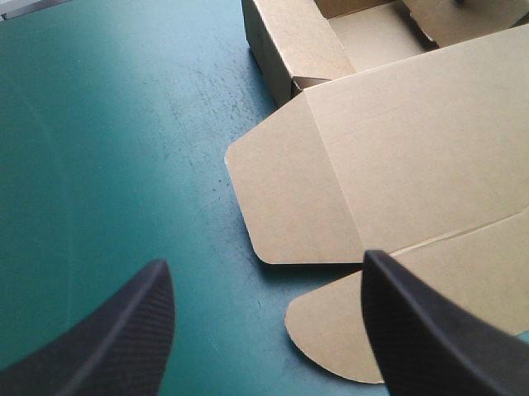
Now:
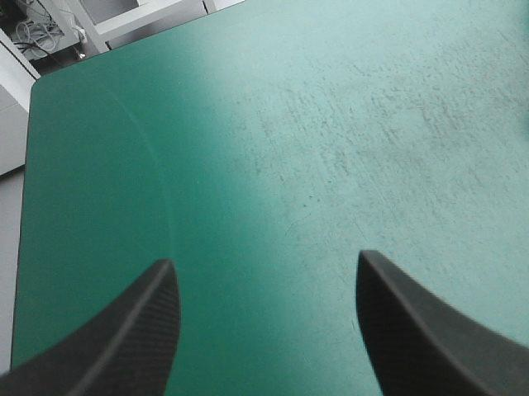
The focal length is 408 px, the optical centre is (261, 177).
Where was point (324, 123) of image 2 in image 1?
[234, 106]
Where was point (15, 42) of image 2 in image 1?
out of view
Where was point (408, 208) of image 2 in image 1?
hidden
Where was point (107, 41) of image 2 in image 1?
[3, 14]
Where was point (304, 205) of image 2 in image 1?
[213, 190]
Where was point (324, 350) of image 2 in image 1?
[231, 331]
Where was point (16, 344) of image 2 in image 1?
out of view
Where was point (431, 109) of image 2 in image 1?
hidden
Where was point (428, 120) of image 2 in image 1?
hidden
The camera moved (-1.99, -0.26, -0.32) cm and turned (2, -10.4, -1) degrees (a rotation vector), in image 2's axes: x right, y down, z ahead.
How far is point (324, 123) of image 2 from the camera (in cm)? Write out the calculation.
Match in image 1: (234, 106)
Lens distortion: small
Corrected for the turn = (234, 106) rotated by (-2, 10.4, 1) degrees = (309, 121)
Shift in x = 309 - 324 = -15 px
Pixels from centre = 309 - 261 = 48 px
Depth = (focal length × move right - pixels from centre × move ahead) / shift = (408 × (-1.99) - 48 × (-0.32)) / (-15) = (-811.92 - (-15.36)) / (-15) = -796.56 / (-15) = 53.1 cm
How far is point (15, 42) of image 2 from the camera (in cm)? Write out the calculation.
Match in image 1: out of view, so can't triangulate
Depth ≈ 209.6 cm
